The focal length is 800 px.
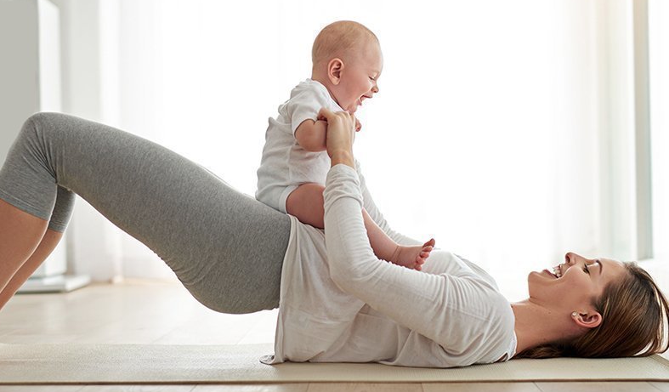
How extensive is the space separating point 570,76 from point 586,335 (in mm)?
3001

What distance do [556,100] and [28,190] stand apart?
11.5 feet

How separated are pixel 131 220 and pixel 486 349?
855 mm

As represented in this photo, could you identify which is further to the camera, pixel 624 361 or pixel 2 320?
pixel 2 320

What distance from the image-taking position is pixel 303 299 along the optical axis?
70.2 inches

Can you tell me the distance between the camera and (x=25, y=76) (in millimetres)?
4283

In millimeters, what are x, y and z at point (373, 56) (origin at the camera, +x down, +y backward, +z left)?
(-351, -2029, -98)

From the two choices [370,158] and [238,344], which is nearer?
[238,344]

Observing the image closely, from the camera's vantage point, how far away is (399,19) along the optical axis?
4626mm

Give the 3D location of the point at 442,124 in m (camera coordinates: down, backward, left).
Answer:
(-0.41, -4.63, -0.62)

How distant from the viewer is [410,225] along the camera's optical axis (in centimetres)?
458

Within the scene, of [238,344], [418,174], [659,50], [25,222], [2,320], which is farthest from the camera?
[418,174]

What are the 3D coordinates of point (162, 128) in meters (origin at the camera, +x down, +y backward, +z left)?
(-0.39, -4.67, 1.00)

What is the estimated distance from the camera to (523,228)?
461 cm

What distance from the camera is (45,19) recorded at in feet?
14.5

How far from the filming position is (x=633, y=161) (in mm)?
4241

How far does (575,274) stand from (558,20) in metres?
3.09

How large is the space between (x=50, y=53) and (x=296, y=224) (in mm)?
3182

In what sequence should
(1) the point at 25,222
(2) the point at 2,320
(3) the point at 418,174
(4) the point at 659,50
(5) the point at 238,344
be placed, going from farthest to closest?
(3) the point at 418,174 → (4) the point at 659,50 → (2) the point at 2,320 → (5) the point at 238,344 → (1) the point at 25,222

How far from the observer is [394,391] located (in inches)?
63.9

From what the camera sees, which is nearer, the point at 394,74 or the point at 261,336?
the point at 261,336

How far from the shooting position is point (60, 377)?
1.77 meters

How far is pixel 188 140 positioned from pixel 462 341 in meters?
3.18
